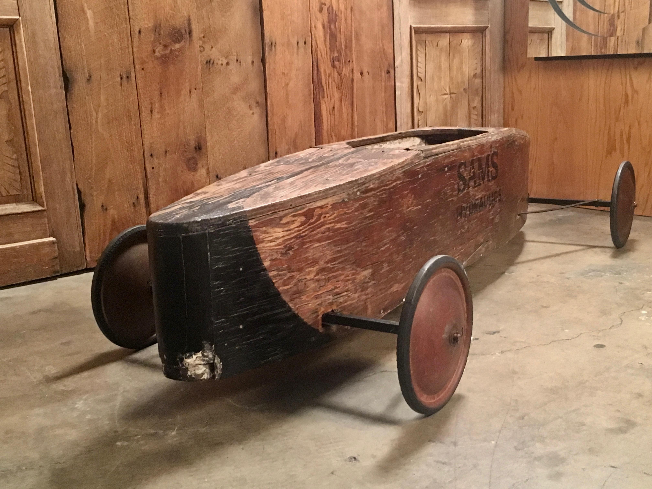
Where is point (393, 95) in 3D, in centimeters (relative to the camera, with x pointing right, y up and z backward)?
(44, 96, -415)

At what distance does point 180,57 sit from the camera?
328cm

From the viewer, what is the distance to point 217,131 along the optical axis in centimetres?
346

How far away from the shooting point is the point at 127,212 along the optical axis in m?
3.26

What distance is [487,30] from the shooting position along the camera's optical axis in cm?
433

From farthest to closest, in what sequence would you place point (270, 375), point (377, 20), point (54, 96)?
point (377, 20) → point (54, 96) → point (270, 375)

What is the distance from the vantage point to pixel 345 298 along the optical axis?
186 cm

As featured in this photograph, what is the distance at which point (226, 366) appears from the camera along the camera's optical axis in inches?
63.0

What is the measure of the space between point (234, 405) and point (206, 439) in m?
0.19

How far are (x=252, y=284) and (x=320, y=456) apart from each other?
0.44 metres

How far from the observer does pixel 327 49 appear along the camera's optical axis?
3785 millimetres

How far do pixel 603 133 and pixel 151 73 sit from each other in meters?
2.71

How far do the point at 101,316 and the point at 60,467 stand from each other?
61cm

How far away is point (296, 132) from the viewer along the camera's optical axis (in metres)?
3.76

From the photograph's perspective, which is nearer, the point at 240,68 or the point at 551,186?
the point at 240,68

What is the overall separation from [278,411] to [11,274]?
1855 millimetres

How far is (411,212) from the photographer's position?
2119 mm

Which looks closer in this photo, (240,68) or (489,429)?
(489,429)

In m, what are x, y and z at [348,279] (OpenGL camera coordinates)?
(0.06, -0.10, -1.86)

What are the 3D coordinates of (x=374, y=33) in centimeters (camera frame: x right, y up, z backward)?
(30, 130, -397)

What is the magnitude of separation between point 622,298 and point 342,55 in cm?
216

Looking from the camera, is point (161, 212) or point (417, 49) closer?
point (161, 212)

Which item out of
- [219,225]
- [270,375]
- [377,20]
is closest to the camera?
[219,225]
